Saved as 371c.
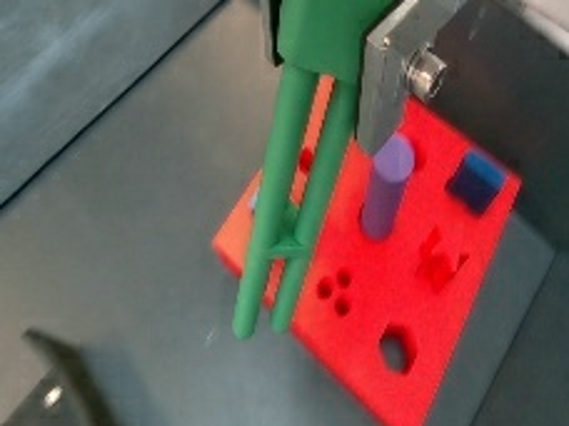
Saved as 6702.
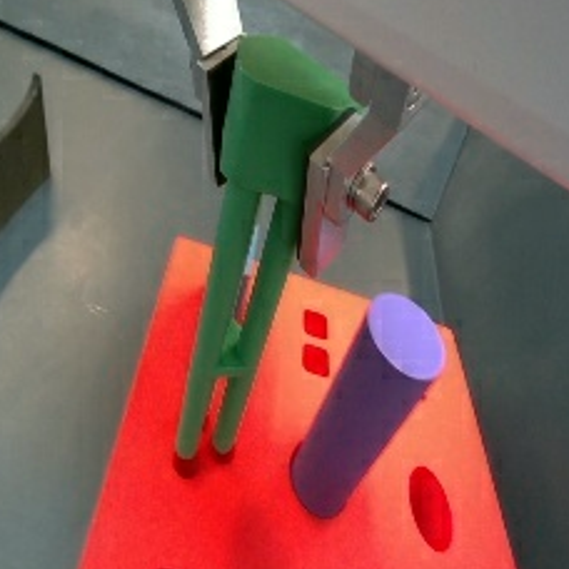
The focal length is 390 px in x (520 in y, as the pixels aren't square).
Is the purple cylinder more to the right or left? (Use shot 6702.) right
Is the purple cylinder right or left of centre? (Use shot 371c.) right
